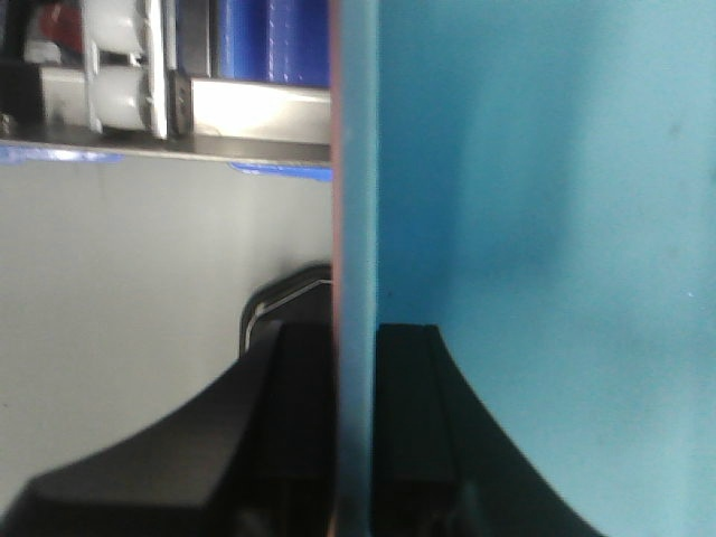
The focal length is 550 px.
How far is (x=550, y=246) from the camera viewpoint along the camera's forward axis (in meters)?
0.166

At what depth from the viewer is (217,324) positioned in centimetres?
100.6

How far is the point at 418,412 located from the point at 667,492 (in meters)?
0.149

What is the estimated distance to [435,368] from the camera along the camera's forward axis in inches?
3.80

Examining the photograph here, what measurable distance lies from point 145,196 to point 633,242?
0.910 metres

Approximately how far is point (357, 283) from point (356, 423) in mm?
22

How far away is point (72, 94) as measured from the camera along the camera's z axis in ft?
0.918

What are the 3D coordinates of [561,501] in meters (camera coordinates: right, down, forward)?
(0.025, 0.030, 0.065)

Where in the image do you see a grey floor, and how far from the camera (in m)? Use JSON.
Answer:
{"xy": [124, 303], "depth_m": 0.943}

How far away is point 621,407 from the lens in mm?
176

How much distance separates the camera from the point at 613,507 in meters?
0.184

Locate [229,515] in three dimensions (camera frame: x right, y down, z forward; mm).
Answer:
(-13, 31, 63)

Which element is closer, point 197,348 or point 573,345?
point 573,345

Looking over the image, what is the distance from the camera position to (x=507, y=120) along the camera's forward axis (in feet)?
0.545

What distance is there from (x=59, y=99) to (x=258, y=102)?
0.099 metres

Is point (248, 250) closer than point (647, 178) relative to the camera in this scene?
No

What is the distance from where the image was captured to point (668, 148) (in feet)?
0.549

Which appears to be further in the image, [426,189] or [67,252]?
[67,252]
